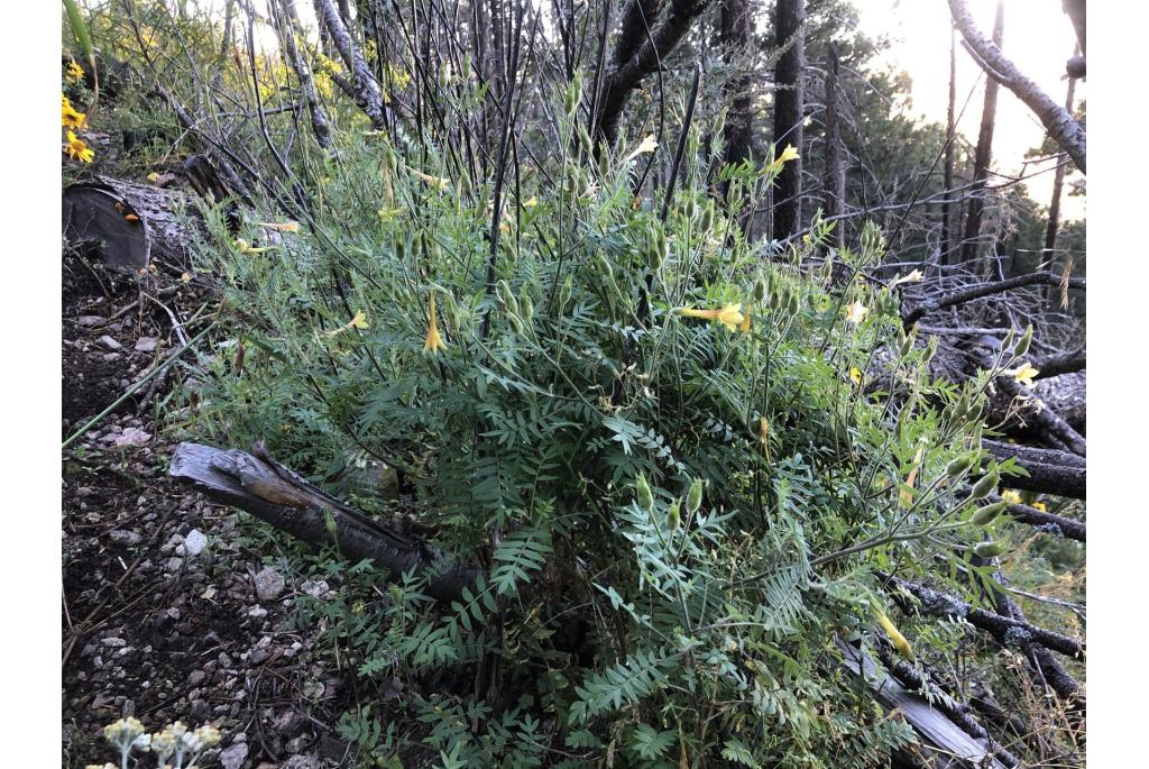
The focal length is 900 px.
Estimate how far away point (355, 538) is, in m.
1.21
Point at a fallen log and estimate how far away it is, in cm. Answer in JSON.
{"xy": [314, 514], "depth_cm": 118.3}
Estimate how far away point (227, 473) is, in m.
1.08
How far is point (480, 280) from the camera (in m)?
1.02
